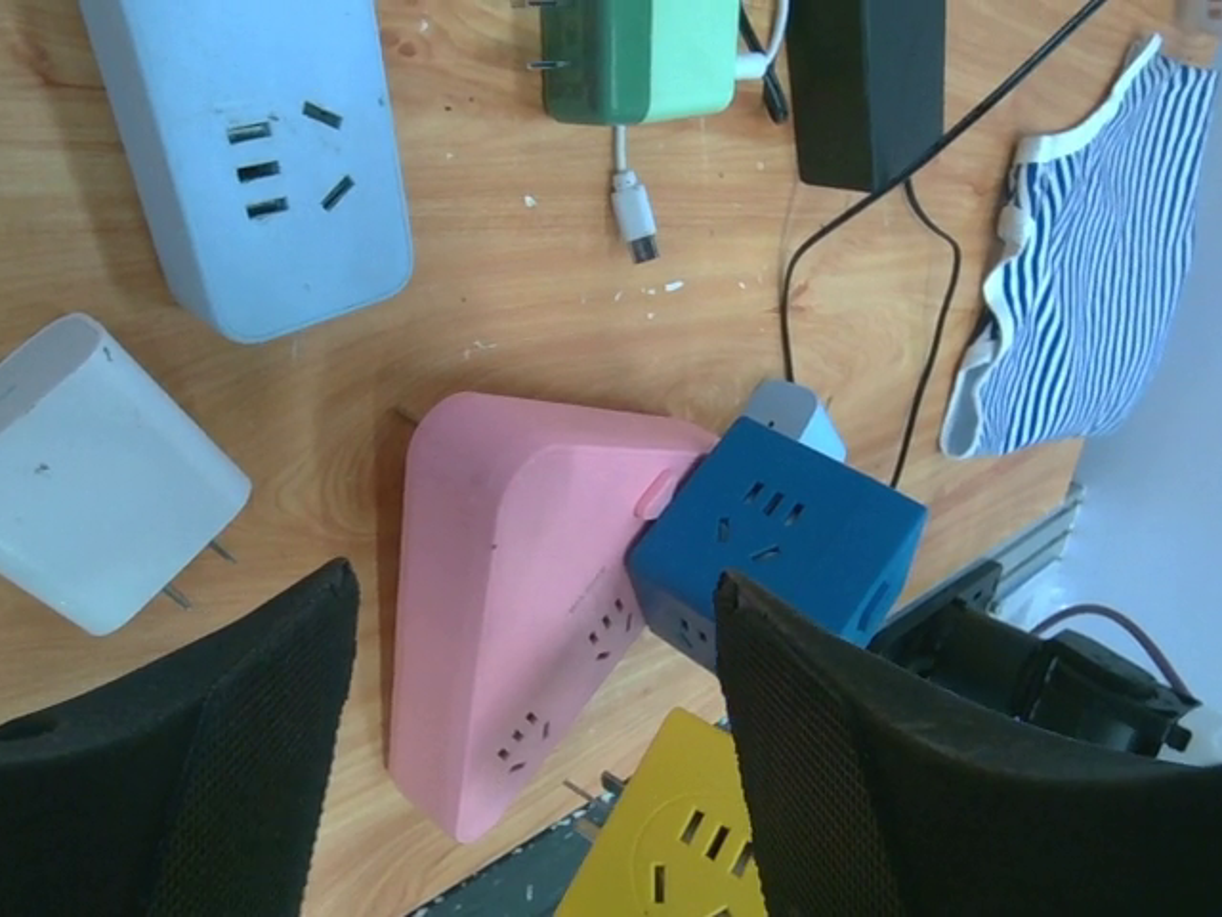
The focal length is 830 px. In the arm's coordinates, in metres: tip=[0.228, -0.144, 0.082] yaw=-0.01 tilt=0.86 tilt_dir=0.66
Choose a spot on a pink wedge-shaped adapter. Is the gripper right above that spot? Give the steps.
Pink wedge-shaped adapter: at (545, 478)
Going straight down, the gripper lands at: (324, 453)
Gap right in the image ≈ 0.029 m
Gap up in the image ≈ 0.001 m
Image right, in the arm's axes = (cos(yaw), sin(yaw)) = (cos(-0.01), sin(-0.01)) = (1.000, -0.010)
Image up, in the arm's axes = (-sin(yaw), cos(yaw)) = (0.010, 1.000)
Move = gap right × image right + gap up × image up = 0.029 × (1.000, -0.010) + 0.001 × (0.010, 1.000) = (0.029, 0.001) m
New position = tip + move = (0.228, -0.144) + (0.029, 0.001) = (0.257, -0.143) m
Length of the move = √(0.029² + 0.001²) = 0.029 m
Lined up (within 0.02 m)? 0.029 ≥ 0.02, so no
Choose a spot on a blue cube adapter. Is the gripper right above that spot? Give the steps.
Blue cube adapter: at (779, 516)
Going straight down, the gripper lands at: (324, 453)
Gap right in the image ≈ 0.097 m
Gap up in the image ≈ -0.022 m
Image right, in the arm's axes = (cos(yaw), sin(yaw)) = (cos(-0.01), sin(-0.01)) = (1.000, -0.010)
Image up, in the arm's axes = (-sin(yaw), cos(yaw)) = (0.010, 1.000)
Move = gap right × image right + gap up × image up = 0.097 × (1.000, -0.010) + (-0.022) × (0.010, 1.000) = (0.097, -0.023) m
New position = tip + move = (0.228, -0.144) + (0.097, -0.023) = (0.325, -0.167) m
Length of the move = √(0.097² + (-0.023)²) = 0.100 m
Lined up (within 0.02 m)? 0.100 ≥ 0.02, so no
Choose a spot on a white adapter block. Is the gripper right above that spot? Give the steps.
White adapter block: at (62, 472)
Going straight down, the gripper lands at: (324, 453)
Gap right in the image ≈ -0.062 m
Gap up in the image ≈ 0.019 m (measured in the arm's xy plane; from this camera angle, the point appears below the landing spot)
Image right, in the arm's axes = (cos(yaw), sin(yaw)) = (cos(-0.01), sin(-0.01)) = (1.000, -0.010)
Image up, in the arm's axes = (-sin(yaw), cos(yaw)) = (0.010, 1.000)
Move = gap right × image right + gap up × image up = -0.062 × (1.000, -0.010) + 0.019 × (0.010, 1.000) = (-0.062, 0.020) m
New position = tip + move = (0.228, -0.144) + (-0.062, 0.020) = (0.166, -0.124) m
Length of the move = √((-0.062)² + 0.020²) = 0.065 m
Lined up (within 0.02 m)? 0.065 ≥ 0.02, so no
